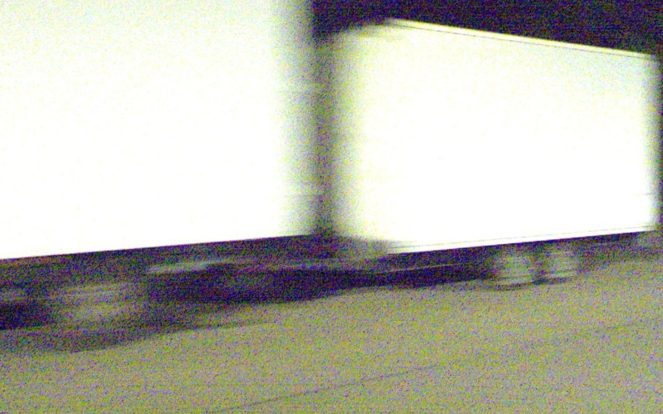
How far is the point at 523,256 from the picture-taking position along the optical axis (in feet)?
25.7

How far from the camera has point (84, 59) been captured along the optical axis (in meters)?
4.74

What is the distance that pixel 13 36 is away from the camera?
4.48 metres

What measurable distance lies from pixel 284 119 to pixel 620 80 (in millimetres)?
4897

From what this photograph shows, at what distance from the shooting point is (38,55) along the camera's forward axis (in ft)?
15.0

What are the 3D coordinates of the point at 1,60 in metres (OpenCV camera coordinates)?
(-2.31, -0.98, 4.45)

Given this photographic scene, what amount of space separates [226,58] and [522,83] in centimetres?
361

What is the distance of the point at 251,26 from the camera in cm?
548

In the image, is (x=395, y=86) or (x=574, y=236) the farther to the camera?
(x=574, y=236)

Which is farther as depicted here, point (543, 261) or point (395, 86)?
point (543, 261)

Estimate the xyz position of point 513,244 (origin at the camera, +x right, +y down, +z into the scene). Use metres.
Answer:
(2.05, 0.39, 7.76)

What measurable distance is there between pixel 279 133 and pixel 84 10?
1868 millimetres

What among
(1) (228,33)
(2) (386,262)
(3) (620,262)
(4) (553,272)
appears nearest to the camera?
(1) (228,33)

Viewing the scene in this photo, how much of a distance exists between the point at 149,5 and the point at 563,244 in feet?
18.3

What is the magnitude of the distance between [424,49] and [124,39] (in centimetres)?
303

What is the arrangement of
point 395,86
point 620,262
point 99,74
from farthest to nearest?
point 620,262 → point 395,86 → point 99,74

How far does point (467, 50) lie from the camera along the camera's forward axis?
6923mm

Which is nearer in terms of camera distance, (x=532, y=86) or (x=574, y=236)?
(x=532, y=86)

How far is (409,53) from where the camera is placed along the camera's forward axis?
6.48 metres

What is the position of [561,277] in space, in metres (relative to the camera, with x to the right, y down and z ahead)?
(2.68, 0.78, 8.08)

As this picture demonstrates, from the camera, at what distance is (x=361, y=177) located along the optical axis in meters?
6.85

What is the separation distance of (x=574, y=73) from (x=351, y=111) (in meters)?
2.90

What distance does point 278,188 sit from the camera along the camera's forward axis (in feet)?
18.7
